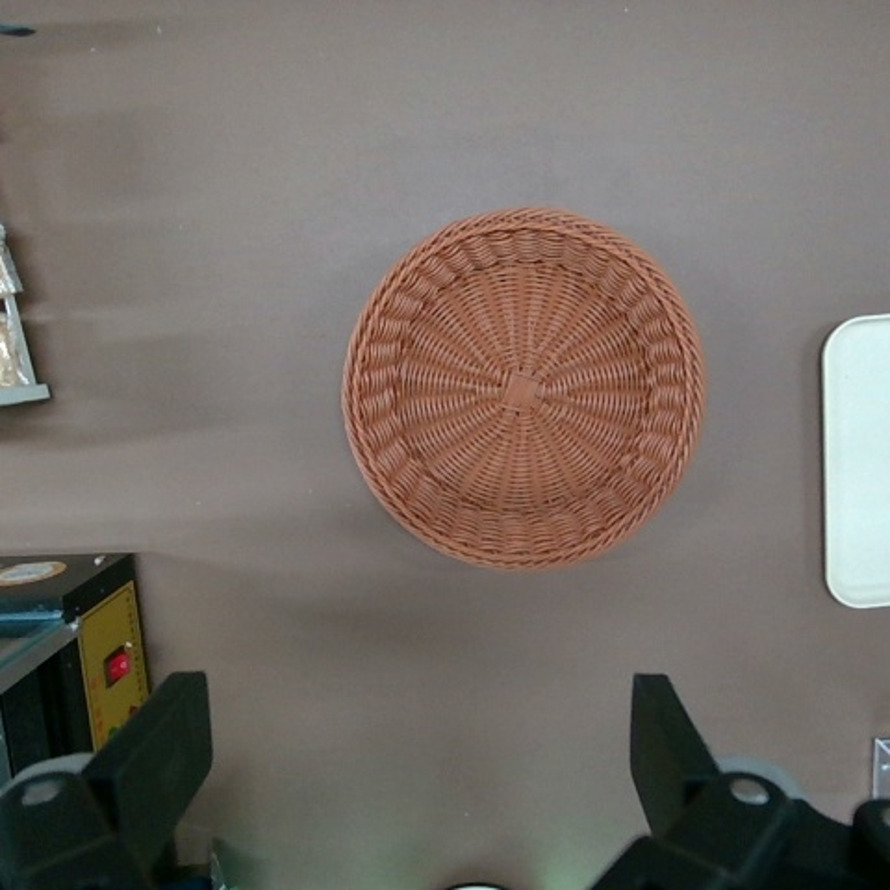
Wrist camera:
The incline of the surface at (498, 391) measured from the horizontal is 2 deg.
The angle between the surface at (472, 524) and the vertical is 43 deg.
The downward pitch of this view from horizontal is 81 deg.
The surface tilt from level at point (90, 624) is 89 deg.
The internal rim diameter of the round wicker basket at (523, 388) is 28 centimeters.
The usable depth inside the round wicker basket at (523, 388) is 4 centimeters.
